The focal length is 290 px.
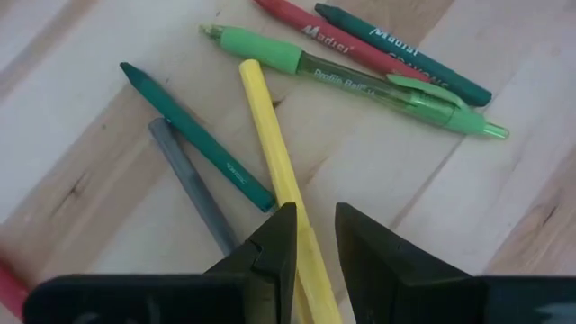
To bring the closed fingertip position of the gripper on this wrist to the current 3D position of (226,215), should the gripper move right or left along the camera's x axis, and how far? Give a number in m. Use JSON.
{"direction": "left", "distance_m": 0.038}

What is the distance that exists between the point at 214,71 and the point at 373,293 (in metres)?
0.11

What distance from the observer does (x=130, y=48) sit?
0.422 ft

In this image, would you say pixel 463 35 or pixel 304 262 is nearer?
pixel 304 262

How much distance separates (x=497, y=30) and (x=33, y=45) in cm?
21.3

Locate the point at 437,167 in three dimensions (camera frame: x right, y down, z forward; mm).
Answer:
(68, 1, 134)

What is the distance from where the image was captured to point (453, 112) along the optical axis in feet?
0.42

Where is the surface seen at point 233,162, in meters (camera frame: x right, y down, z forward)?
(-0.023, -0.001, 0.123)

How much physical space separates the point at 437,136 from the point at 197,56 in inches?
4.54

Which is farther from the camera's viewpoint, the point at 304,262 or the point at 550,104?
the point at 550,104

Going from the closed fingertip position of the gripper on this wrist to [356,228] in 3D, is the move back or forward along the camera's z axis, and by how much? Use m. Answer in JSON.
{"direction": "back", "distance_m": 0.026}

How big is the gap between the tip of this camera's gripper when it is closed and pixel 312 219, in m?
0.02

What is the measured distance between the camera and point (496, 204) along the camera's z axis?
13.5 cm

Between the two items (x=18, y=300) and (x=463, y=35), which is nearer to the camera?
(x=18, y=300)

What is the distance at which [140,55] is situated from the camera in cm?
12.9

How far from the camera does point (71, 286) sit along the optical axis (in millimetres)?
35

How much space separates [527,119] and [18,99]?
9.09 inches

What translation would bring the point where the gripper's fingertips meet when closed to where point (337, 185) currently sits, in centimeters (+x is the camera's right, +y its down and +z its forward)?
(1.1, -0.9, 2.1)

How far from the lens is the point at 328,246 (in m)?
0.13

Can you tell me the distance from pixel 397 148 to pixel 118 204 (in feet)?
0.41

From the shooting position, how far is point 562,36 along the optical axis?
0.14 metres

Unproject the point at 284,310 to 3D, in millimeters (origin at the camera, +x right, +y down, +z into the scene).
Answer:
(-1, 35, 69)

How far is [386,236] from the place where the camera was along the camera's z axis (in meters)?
0.08

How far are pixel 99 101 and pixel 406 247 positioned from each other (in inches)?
5.25

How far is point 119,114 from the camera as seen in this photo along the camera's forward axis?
12.7 cm
